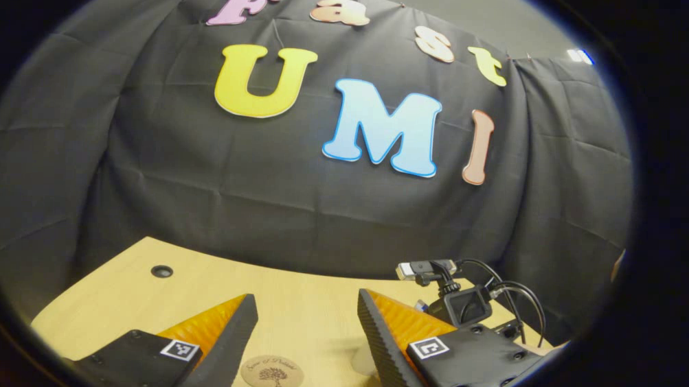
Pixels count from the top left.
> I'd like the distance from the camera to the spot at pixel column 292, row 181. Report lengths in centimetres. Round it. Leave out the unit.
70
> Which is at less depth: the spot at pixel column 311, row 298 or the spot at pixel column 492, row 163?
spot at pixel column 311, row 298
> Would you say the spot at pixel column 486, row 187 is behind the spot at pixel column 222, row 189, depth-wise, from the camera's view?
Yes
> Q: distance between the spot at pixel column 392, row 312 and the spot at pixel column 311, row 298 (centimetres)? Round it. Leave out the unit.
49
